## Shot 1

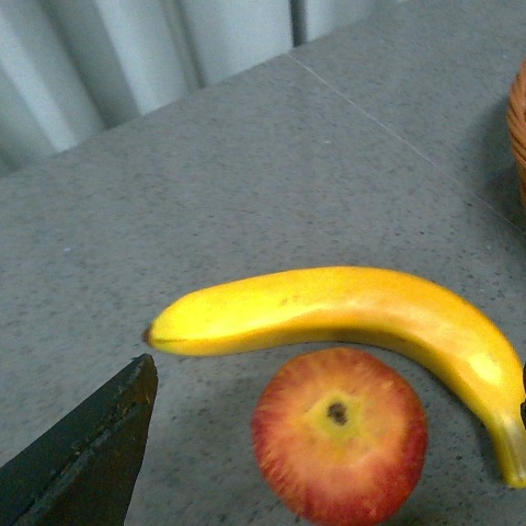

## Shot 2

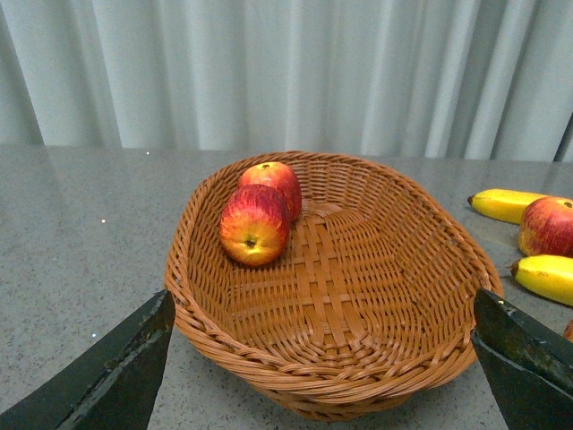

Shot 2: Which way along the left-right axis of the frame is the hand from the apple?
Right
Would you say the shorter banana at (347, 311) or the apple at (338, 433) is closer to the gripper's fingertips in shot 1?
The apple
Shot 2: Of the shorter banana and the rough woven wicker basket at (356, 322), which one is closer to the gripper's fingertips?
The rough woven wicker basket
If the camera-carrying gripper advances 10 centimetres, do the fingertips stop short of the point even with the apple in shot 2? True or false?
True
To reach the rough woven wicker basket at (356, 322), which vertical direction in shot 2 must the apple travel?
Down
